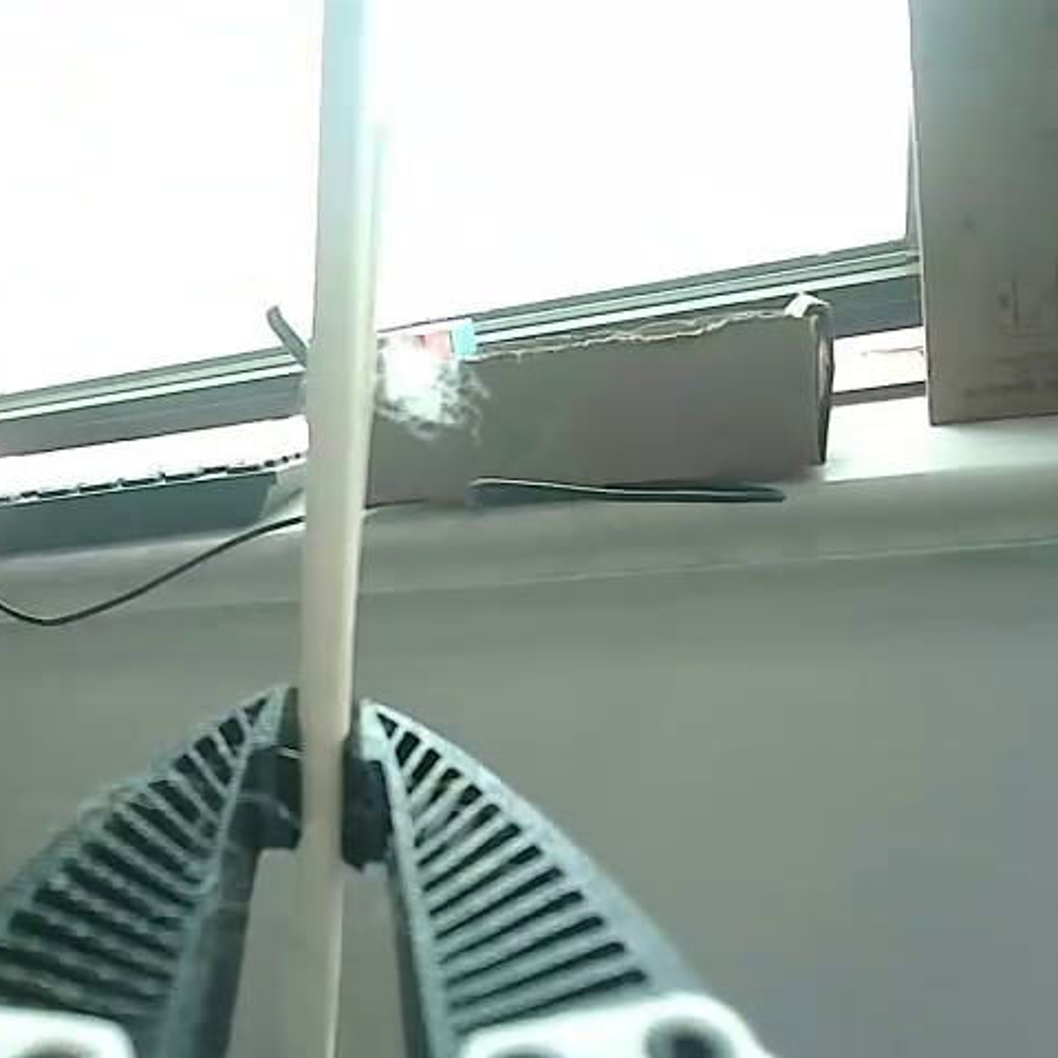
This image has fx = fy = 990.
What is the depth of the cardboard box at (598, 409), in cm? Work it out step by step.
Actual size ≈ 5.0 cm
Endpoints: (587, 339), (610, 483)
Apparent size = √((610 − 587)² + (483 − 339)²) = 146 px
Distance = focal length × actual size ÷ apparent size = 990 × 5.0 ÷ 146 = 33.9 cm
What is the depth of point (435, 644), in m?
0.417
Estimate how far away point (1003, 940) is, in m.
0.372
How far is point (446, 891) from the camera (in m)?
0.094
